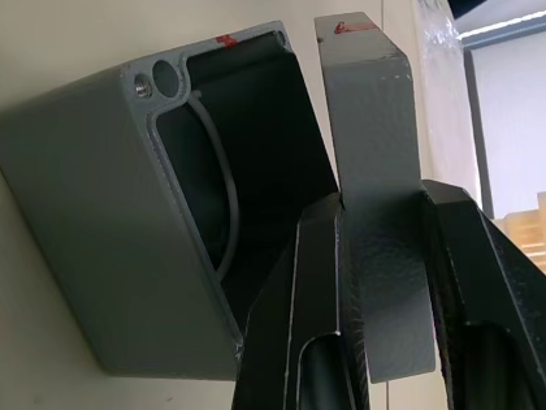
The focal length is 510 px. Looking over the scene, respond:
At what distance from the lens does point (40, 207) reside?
11.9cm

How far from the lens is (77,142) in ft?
0.359

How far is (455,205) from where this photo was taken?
0.271ft

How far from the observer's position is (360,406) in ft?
0.228

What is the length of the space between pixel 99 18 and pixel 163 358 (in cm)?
9.6

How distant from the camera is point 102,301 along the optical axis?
0.125 meters

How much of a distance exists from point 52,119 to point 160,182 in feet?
0.088

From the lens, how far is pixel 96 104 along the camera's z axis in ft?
0.341

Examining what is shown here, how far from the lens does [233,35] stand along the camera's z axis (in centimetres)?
13.7

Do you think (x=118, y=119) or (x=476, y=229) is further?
(x=118, y=119)

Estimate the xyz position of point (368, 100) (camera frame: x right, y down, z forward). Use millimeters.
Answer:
(17, -18, 88)

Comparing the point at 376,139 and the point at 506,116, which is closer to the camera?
the point at 376,139

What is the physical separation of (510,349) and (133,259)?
82 millimetres

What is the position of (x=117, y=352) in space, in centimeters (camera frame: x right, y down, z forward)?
(-3.8, 3.6, 13.1)

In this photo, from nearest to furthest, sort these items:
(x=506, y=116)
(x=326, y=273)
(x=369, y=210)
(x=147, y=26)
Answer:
(x=326, y=273) → (x=369, y=210) → (x=147, y=26) → (x=506, y=116)

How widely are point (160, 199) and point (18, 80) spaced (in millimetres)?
48

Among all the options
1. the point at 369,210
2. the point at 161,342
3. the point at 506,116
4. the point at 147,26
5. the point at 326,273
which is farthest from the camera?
the point at 506,116

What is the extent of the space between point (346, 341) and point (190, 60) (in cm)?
8.4

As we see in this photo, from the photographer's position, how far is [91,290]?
125mm

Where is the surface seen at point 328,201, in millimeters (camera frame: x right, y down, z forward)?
(11, -1, 100)

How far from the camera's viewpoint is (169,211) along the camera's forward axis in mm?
108

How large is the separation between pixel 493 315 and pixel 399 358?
47mm

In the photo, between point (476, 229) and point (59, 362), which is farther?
point (59, 362)
